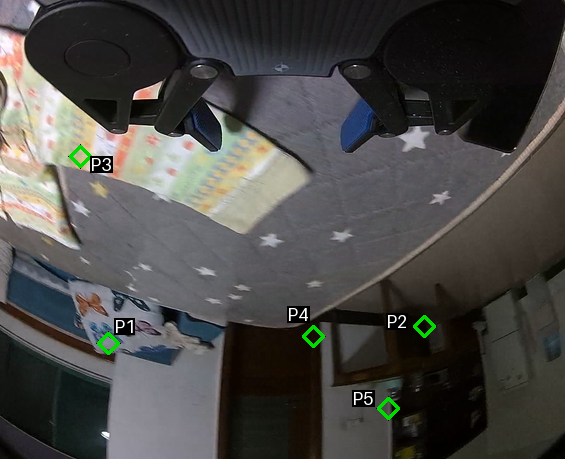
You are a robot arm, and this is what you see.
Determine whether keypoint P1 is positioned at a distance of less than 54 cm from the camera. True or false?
false
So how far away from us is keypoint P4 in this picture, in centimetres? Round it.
~212 cm
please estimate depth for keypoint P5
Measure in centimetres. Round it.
~185 cm
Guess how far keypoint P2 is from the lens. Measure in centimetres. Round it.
~311 cm
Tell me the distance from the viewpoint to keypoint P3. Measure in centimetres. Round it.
~19 cm
